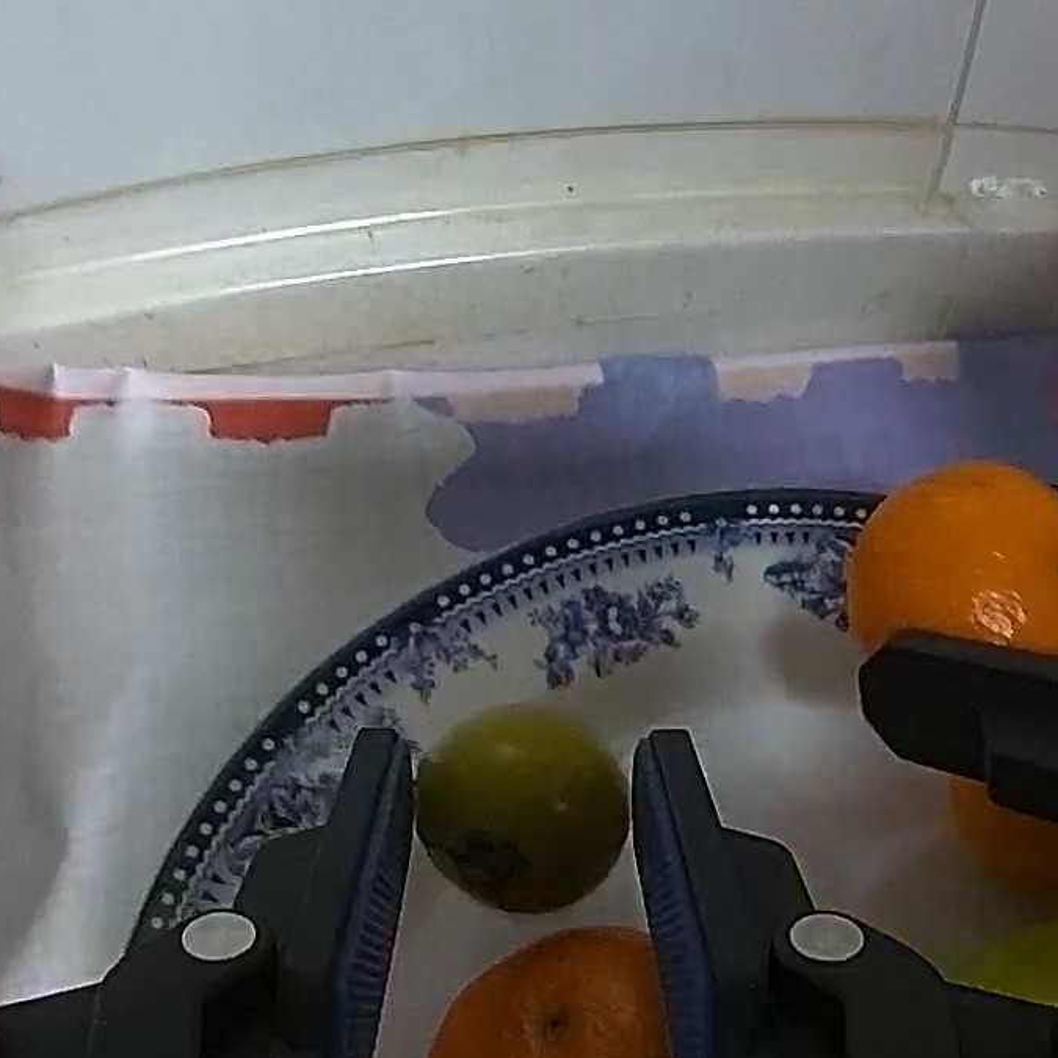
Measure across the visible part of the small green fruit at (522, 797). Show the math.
Physical span ≈ 2.6 cm
Edge pixels: (522, 706), (522, 913)
Span in the image = 913 − 706 = 207 px
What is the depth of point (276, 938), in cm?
7.7
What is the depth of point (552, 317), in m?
0.198
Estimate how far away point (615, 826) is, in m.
0.115
